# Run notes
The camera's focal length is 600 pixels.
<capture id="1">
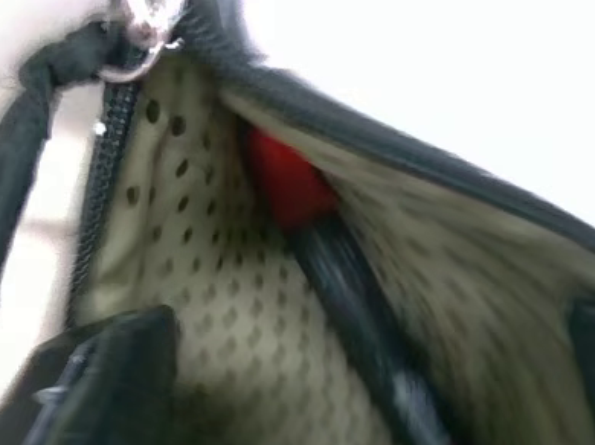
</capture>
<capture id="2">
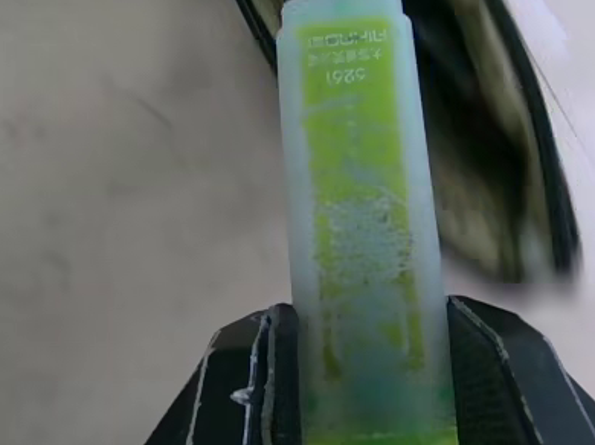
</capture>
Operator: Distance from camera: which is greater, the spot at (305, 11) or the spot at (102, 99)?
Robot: Looks like the spot at (102, 99).
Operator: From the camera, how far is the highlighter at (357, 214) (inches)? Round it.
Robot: Its depth is about 4in.
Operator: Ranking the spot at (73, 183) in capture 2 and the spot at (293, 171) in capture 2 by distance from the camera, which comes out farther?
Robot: the spot at (73, 183) in capture 2
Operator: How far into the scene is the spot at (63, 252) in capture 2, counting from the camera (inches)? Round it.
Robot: Roughly 5in from the viewpoint.
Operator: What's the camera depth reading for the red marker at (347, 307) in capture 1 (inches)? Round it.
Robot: Estimated at 6in.
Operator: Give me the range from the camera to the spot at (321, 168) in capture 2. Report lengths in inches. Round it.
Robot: Roughly 4in.
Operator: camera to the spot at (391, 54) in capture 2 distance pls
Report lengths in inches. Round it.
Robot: Roughly 4in.
